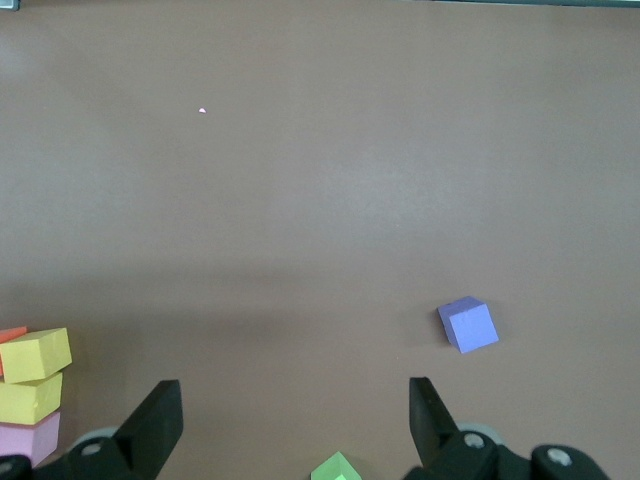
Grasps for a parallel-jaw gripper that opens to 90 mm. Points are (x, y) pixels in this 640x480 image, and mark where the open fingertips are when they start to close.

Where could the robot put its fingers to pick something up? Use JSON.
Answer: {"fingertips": [[439, 335], [490, 310]]}

